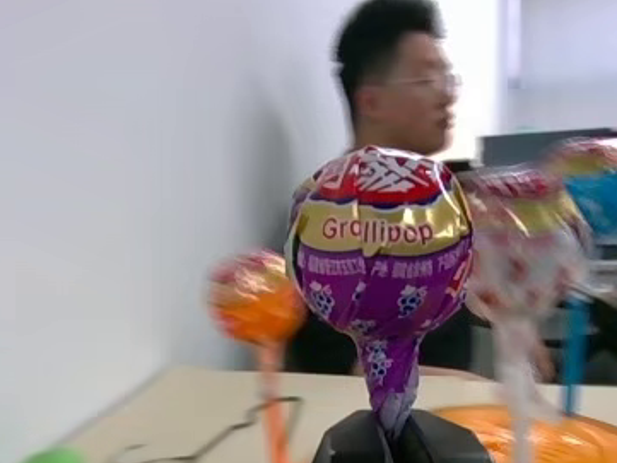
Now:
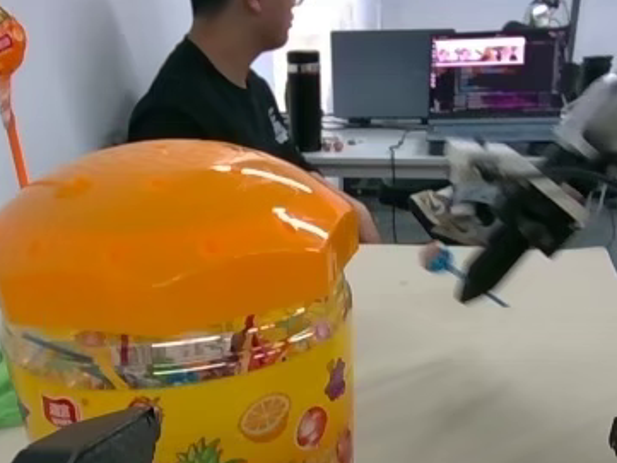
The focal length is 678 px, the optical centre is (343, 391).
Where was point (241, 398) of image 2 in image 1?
out of view
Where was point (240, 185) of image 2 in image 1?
out of view
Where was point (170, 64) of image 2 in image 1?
hidden
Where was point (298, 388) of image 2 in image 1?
out of view
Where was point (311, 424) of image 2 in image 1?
out of view
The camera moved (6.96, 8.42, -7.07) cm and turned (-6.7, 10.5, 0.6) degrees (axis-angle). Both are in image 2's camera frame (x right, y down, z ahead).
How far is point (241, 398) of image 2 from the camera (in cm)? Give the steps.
Match in image 1: out of view, so can't triangulate
Estimated depth ≈ 22.3 cm
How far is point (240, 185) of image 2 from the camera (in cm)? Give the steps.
Match in image 1: out of view, so can't triangulate
Estimated depth ≈ 21.8 cm
